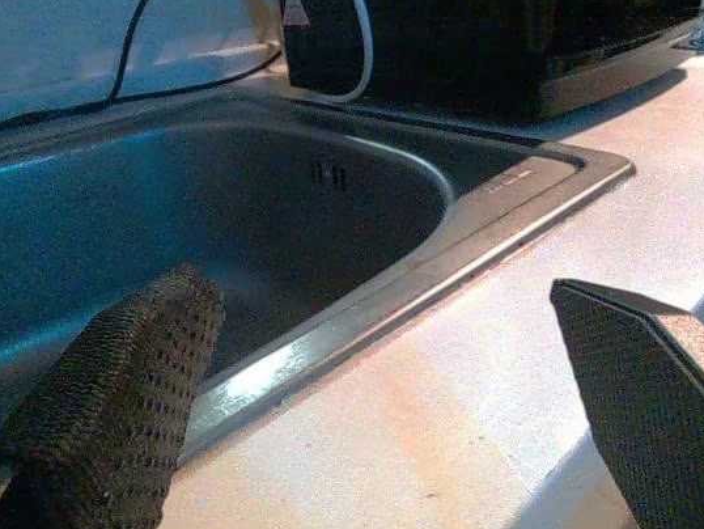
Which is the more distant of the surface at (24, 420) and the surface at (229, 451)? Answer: In terms of distance to the camera, between the surface at (24, 420) and the surface at (229, 451) the larger belongs to the surface at (229, 451).
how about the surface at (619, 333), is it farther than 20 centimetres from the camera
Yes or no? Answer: No.
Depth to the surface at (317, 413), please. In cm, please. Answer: The range from the camera to the surface at (317, 413) is 15.8 centimetres.
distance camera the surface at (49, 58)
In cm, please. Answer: Measured from the camera, the surface at (49, 58) is 48.8 centimetres away.
